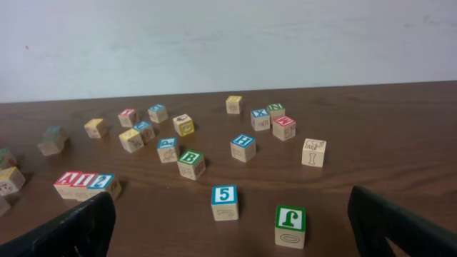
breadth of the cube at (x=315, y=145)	0.028 meters
